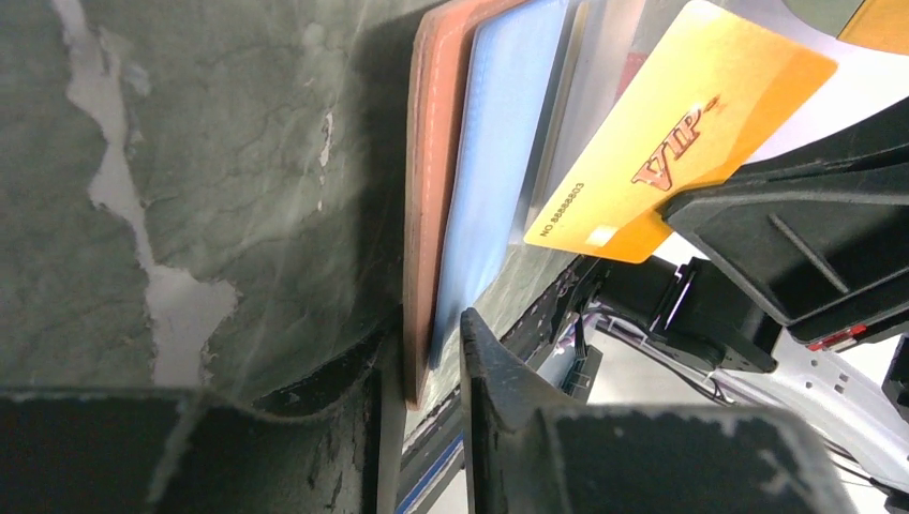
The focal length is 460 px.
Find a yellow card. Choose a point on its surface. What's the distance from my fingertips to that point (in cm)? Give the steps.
Where the fingertips would meet: at (434, 314), depth: about 14.9 cm
Yellow card: at (727, 77), depth: about 12.5 cm
Forward = object depth - fingertip depth = 12.5 - 14.9 = -2.4 cm
Right of the fingertips: about 8.1 cm
Down from the fingertips: about -6.7 cm
Straight-line distance = sqrt(forward^2 + right^2 + down^2) = sqrt((-2.4)^2 + 8.1^2 + (-6.7)^2) = 10.8 cm
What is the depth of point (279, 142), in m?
0.080
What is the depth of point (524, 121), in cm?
13.1
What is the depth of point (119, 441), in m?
0.032
